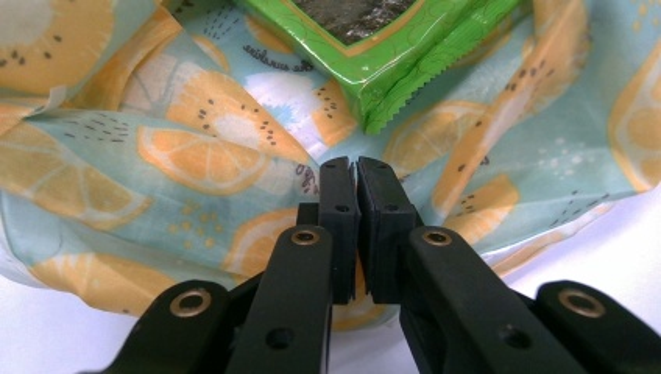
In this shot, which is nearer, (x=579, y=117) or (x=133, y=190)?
(x=133, y=190)

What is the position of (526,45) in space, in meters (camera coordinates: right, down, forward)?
(0.071, -0.052, 0.123)

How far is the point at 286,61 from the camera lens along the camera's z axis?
0.130 meters

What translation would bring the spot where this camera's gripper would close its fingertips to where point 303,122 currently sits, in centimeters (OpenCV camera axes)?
(-2.0, -2.5, 1.1)

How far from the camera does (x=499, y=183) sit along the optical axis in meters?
0.118

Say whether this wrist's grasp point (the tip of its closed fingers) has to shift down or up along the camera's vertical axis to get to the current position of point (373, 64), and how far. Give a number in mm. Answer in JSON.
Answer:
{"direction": "up", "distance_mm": 41}

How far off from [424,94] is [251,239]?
0.077 meters

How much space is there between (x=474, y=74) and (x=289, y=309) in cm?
10.8

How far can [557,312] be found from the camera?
5.4 cm

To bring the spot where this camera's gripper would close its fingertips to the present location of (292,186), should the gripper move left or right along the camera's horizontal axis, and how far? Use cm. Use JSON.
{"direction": "left", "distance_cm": 2.1}

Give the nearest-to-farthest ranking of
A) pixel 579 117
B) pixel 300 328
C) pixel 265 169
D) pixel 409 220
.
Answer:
pixel 300 328
pixel 409 220
pixel 265 169
pixel 579 117

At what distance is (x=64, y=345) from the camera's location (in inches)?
4.48

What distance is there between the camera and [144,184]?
9.3 cm

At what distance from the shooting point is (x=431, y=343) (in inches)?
2.61

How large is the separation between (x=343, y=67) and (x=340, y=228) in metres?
0.056

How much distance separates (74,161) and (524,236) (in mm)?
133

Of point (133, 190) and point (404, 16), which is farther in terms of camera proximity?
point (404, 16)

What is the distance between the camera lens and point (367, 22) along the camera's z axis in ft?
0.378

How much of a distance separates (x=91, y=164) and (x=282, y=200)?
5.2cm

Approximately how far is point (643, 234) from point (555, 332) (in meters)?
0.092

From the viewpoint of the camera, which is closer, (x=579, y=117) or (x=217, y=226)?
(x=217, y=226)

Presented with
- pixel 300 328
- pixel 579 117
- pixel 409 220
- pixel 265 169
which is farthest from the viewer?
pixel 579 117

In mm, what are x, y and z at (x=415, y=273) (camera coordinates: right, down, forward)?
(17, 17, 67)

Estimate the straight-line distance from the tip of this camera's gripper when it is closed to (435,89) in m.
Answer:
0.047

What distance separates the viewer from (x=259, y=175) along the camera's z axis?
0.323 feet

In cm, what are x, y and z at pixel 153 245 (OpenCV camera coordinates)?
(-4.9, 1.6, 9.2)

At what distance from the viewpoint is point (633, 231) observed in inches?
4.51
